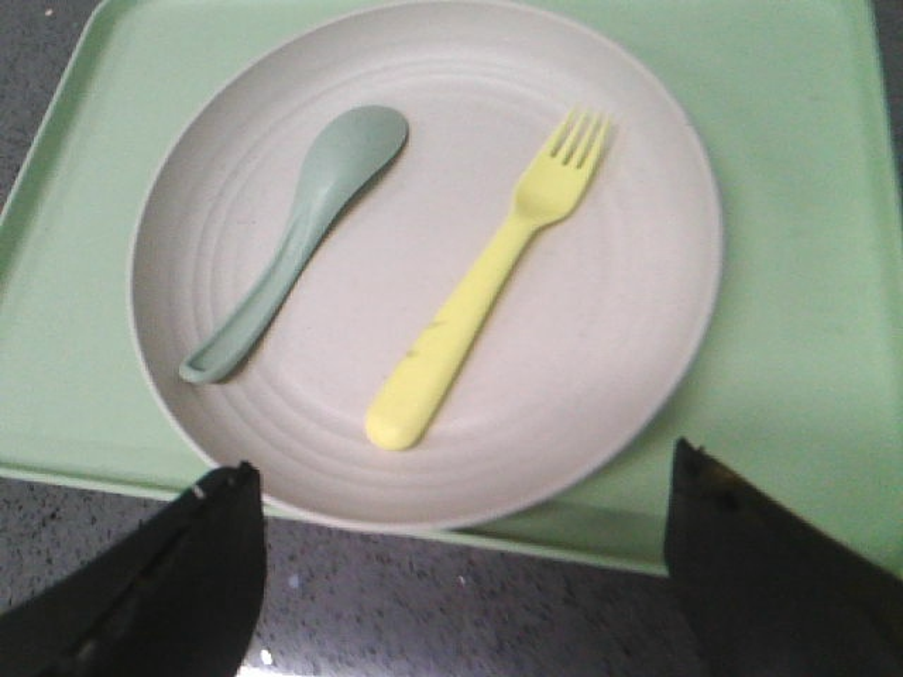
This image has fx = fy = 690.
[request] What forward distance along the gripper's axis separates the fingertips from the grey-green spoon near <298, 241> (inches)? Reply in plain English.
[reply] The approach-axis offset between the TCP and the grey-green spoon near <298, 241> is 7.3 in.
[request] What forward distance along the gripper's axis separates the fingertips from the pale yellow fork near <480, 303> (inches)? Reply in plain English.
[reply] The approach-axis offset between the TCP and the pale yellow fork near <480, 303> is 6.0 in.
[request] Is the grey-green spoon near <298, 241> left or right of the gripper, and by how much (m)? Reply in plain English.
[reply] The lateral shift required before the jaws line up with the grey-green spoon near <298, 241> is 0.066 m left.
